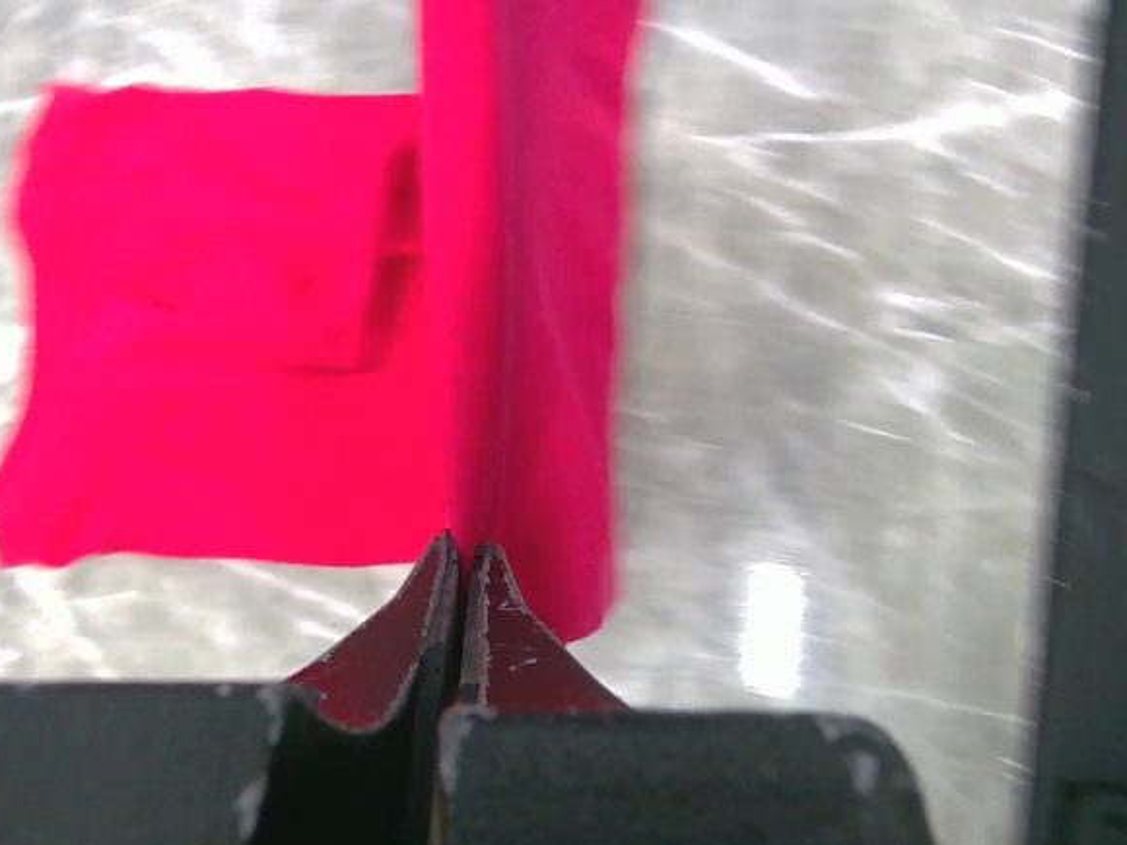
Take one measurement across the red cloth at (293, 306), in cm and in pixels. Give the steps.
Real size: about 26.2 cm
Opposite edges: (32, 295), (613, 320)
Size in the image = sqrt((613 - 32)^2 + (320 - 295)^2) = 582 px
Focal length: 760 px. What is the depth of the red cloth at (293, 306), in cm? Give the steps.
Depth = focal length * real size / size in the image = 760 * 26.2 / 582 = 34.2 cm
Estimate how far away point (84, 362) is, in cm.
33.3
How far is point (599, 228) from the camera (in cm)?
31.1
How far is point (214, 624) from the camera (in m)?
0.331
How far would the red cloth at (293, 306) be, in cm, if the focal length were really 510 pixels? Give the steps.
Depth = focal length * real size / size in the image = 510 * 26.2 / 582 = 23.0 cm
